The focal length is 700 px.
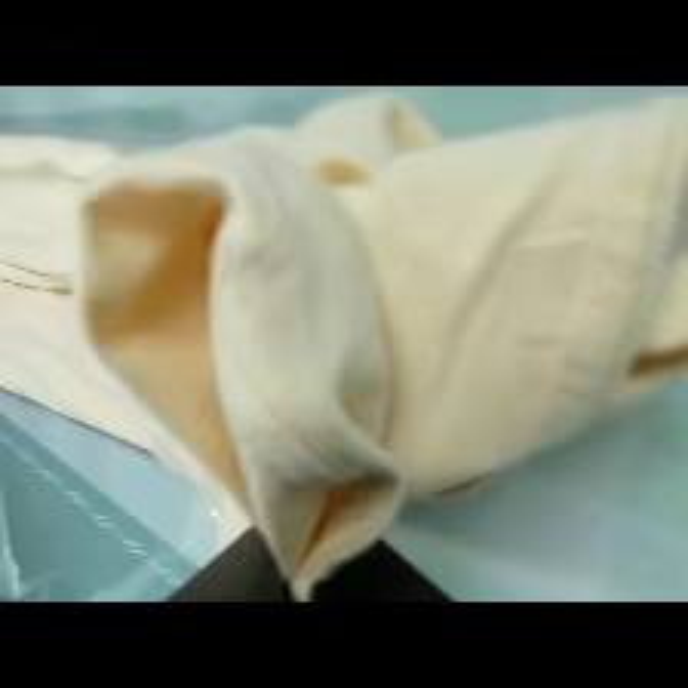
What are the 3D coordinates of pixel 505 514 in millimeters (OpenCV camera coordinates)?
(64, 41, 220)

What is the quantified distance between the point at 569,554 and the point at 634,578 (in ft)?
0.06

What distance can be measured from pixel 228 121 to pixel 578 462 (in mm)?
182

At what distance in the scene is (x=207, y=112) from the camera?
285 mm

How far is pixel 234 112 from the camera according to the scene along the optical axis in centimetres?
27.4

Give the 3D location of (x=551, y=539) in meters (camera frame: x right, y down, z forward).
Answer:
(0.075, 0.046, 0.209)

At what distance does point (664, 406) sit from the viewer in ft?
0.59

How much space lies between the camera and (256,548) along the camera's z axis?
0.15 m

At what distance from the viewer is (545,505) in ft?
0.69

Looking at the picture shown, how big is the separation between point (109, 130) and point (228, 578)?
26.7 centimetres

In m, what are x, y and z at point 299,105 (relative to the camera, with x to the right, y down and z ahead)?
(0.000, -0.098, 0.248)

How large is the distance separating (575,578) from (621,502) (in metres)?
0.03

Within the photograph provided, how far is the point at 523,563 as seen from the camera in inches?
8.58

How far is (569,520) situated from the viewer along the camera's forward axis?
204 mm

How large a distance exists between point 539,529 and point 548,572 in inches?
0.52

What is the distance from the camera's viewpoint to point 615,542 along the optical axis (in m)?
0.20

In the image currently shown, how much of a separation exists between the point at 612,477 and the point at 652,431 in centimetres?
1.7

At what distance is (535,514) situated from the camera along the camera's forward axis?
0.695 feet
